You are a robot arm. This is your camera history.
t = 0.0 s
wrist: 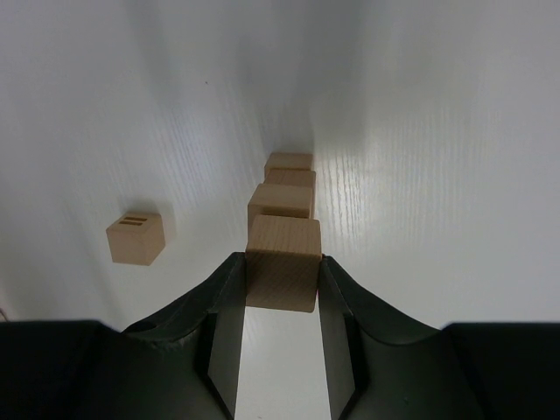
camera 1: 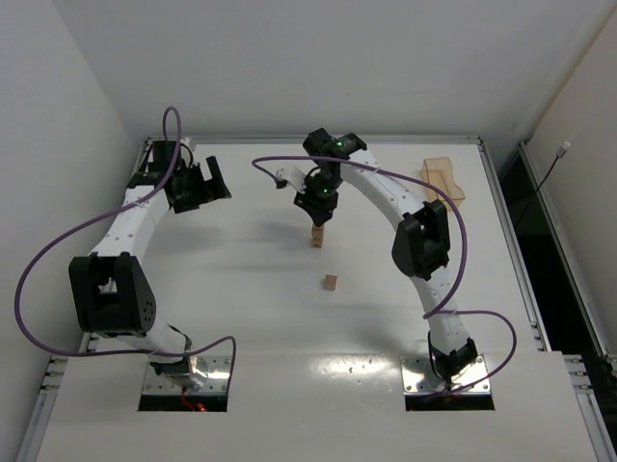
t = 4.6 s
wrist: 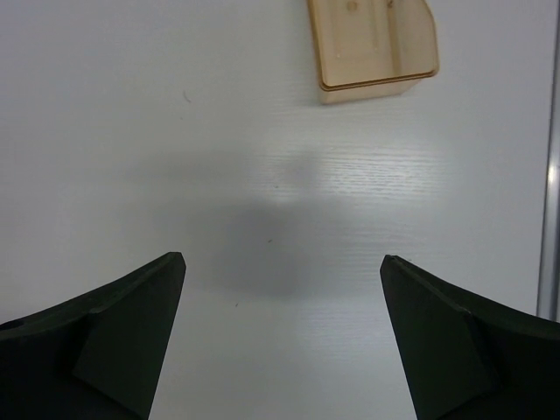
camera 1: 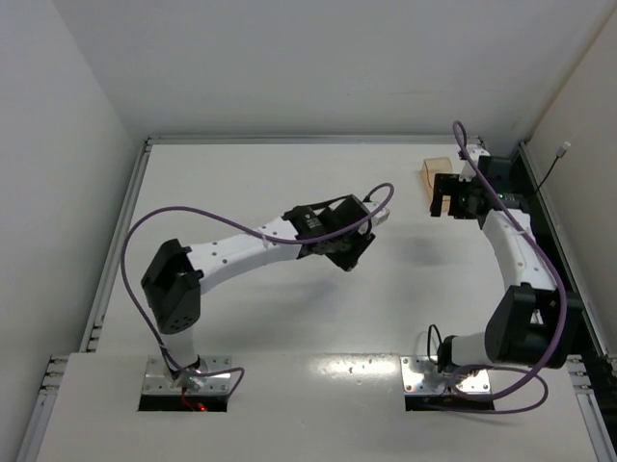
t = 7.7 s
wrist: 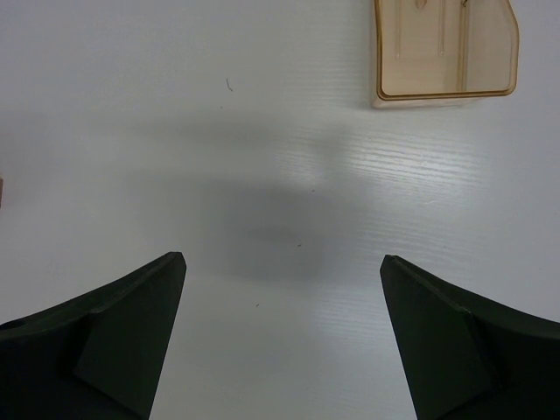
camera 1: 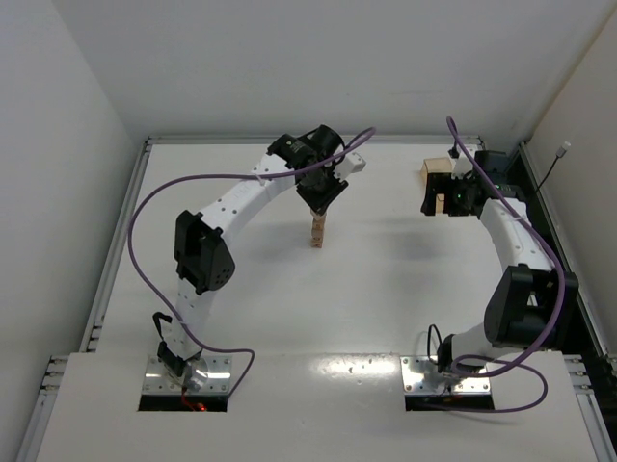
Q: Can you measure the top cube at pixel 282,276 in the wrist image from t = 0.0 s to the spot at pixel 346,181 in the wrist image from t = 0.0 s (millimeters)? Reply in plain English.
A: From the top cube at pixel 282,276 in the wrist image from t = 0.0 s to the spot at pixel 346,181 in the wrist image from t = 0.0 s it is 124 mm.
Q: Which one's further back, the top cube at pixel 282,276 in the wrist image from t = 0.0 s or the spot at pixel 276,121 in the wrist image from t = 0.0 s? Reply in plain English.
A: From the camera's viewpoint, the farther of the top cube at pixel 282,276 in the wrist image from t = 0.0 s and the spot at pixel 276,121 in the wrist image from t = 0.0 s is the spot at pixel 276,121 in the wrist image from t = 0.0 s.
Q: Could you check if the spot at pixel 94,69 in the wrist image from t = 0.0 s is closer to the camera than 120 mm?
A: No.
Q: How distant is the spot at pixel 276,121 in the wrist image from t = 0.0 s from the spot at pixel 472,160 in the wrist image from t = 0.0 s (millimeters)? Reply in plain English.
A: Measured point to point, the spot at pixel 472,160 in the wrist image from t = 0.0 s and the spot at pixel 276,121 in the wrist image from t = 0.0 s are 134 mm apart.
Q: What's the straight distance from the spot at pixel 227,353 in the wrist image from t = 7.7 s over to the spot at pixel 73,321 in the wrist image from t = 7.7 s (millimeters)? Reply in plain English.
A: The vector from the spot at pixel 227,353 in the wrist image from t = 7.7 s to the spot at pixel 73,321 in the wrist image from t = 7.7 s has a length of 268 mm.
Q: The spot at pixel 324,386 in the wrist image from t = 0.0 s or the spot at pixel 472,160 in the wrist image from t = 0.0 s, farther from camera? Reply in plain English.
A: Between the spot at pixel 324,386 in the wrist image from t = 0.0 s and the spot at pixel 472,160 in the wrist image from t = 0.0 s, the one lying at greater depth is the spot at pixel 324,386 in the wrist image from t = 0.0 s.
